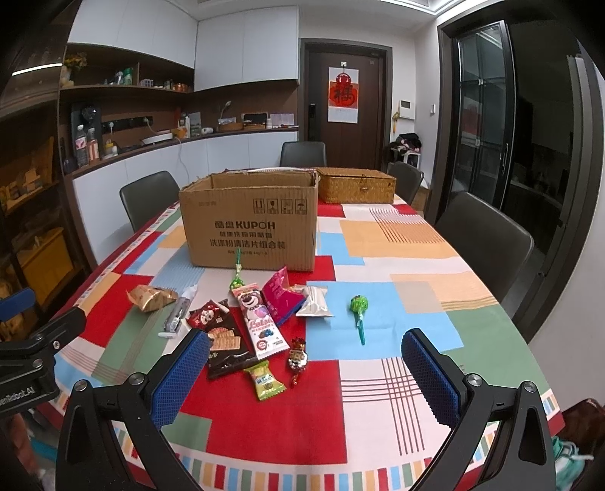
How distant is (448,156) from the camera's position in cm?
161.1

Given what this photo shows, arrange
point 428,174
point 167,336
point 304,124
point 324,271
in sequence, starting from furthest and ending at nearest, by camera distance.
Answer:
point 304,124
point 428,174
point 324,271
point 167,336

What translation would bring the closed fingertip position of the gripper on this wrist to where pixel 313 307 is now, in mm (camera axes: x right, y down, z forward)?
(8, 24, 168)

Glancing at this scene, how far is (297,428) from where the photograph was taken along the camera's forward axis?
0.184 meters

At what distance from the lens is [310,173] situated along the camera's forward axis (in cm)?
44.9

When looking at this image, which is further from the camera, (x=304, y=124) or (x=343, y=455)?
(x=304, y=124)

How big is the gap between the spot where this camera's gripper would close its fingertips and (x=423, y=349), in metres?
0.065

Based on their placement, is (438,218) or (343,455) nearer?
(343,455)

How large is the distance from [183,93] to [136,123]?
2.075 ft

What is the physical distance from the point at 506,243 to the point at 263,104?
238.4cm

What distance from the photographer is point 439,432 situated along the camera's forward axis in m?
0.163

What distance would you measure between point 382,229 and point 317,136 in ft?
7.171

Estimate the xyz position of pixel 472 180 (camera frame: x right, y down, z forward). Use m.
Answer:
(1.266, -0.606, 1.369)

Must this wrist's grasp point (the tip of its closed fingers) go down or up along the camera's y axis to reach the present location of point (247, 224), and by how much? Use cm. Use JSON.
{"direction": "up", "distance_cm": 9.3}

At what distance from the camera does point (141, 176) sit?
1088mm

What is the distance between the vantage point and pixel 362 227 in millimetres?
574

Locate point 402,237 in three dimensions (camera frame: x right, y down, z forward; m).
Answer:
(0.234, -0.057, 0.535)

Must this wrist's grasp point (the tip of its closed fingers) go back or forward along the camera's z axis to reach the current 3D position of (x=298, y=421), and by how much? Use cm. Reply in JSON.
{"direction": "forward", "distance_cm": 6.1}

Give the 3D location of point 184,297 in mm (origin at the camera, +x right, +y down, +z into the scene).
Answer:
(-188, 57, 320)

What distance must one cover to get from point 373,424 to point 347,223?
48.6cm

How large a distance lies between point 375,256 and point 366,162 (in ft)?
7.801

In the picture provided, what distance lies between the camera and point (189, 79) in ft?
5.314

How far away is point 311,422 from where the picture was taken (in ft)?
0.624

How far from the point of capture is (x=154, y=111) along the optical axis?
147.6 cm

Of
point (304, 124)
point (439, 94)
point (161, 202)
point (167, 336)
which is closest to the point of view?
point (167, 336)

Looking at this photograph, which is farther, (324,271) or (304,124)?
(304,124)

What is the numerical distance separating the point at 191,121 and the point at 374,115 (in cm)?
204.1
